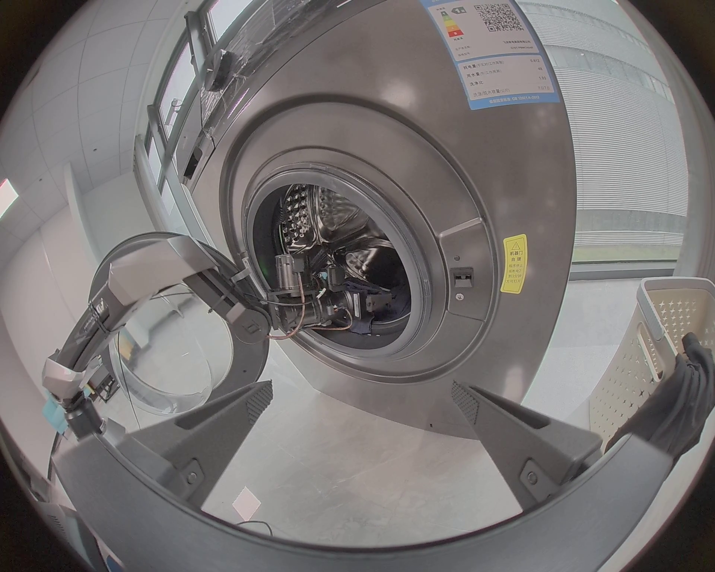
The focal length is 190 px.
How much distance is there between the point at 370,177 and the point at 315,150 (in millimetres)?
67

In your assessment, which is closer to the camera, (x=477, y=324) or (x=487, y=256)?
(x=487, y=256)

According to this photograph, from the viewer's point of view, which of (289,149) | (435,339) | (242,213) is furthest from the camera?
(242,213)

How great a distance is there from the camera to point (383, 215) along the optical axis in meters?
0.171

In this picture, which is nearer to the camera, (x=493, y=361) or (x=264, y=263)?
(x=493, y=361)

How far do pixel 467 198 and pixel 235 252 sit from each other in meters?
0.414

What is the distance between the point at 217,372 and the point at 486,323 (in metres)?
0.468

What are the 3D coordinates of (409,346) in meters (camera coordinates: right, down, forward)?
(0.072, 0.086, 0.263)

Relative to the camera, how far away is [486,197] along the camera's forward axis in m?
0.120

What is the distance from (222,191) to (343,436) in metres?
0.663

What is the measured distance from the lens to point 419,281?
0.195 meters

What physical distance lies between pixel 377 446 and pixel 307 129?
654mm

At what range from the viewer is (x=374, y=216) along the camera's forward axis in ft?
0.577

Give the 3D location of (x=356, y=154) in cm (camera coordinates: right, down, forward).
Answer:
(-0.1, -11.8, 15.4)

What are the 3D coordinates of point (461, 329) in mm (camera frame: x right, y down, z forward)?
(118, 51, 203)

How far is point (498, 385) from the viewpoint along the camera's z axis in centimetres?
21.4

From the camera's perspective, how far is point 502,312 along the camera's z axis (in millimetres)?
161

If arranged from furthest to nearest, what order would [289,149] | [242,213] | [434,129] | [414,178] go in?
[242,213] > [289,149] > [414,178] > [434,129]

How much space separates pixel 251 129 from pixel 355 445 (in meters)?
0.700

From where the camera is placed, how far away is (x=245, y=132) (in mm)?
179

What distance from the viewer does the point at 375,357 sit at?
31.8 centimetres

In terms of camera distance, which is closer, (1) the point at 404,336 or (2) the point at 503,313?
(2) the point at 503,313

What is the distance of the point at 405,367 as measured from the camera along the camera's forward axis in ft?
0.987
